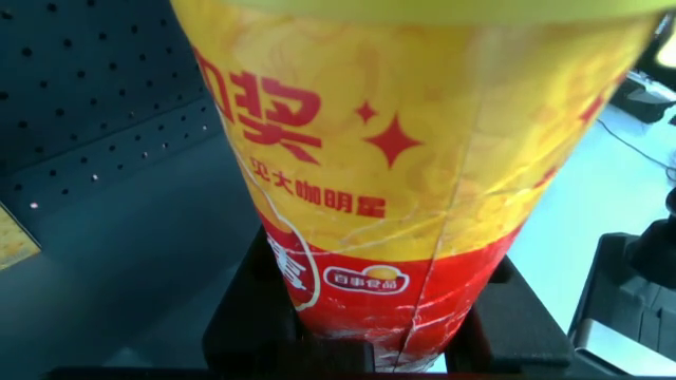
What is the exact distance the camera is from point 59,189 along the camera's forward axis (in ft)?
0.977

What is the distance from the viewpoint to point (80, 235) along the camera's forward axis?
0.965ft

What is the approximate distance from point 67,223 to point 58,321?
8.9 cm

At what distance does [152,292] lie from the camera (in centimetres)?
27.8

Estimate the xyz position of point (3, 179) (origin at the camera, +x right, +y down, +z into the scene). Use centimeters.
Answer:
(-25.8, -1.2, 26.3)

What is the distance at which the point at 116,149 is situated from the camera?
1.050 ft

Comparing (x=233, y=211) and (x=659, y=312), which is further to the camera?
(x=659, y=312)

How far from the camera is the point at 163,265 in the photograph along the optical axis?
0.968ft

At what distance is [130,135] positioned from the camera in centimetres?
32.2

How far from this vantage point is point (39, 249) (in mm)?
277

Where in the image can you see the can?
[391, 189]

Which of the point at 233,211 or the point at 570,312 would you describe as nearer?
the point at 233,211

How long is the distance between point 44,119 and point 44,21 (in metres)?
0.073

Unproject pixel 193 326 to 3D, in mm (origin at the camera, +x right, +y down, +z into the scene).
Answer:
(-113, 103, 268)

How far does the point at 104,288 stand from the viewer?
0.271 metres

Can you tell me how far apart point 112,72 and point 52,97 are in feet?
0.153

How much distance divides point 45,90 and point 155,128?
0.095 m
